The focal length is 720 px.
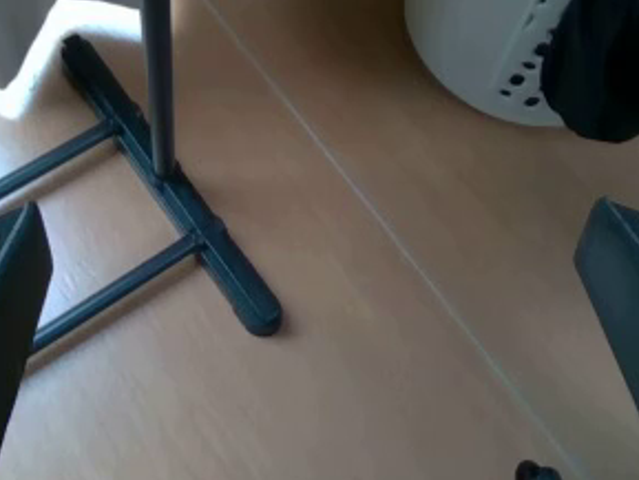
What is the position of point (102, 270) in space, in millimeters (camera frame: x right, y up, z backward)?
(-225, -32, -729)

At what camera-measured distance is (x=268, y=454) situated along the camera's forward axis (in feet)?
2.29

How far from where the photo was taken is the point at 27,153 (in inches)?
29.91

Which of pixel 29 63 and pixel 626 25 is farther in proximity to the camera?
pixel 29 63

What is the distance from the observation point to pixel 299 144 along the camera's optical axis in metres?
0.82

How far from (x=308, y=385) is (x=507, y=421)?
0.21 metres

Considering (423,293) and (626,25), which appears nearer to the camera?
(626,25)

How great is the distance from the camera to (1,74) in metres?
0.73

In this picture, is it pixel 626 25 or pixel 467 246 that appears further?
pixel 467 246

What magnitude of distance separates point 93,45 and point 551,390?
24.75 inches

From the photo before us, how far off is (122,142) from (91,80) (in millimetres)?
79

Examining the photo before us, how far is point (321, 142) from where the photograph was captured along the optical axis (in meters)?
0.83

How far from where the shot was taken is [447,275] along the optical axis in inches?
31.40

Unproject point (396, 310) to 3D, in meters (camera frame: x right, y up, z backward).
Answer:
(0.078, -0.075, -0.774)

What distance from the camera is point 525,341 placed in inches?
31.01

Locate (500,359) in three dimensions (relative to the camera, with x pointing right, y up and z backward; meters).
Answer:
(0.187, -0.126, -0.775)

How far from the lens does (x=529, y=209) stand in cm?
84.5

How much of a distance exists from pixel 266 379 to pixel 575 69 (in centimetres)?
39.7

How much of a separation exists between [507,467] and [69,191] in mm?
531

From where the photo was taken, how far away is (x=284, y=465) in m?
0.70

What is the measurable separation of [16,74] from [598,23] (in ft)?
1.85
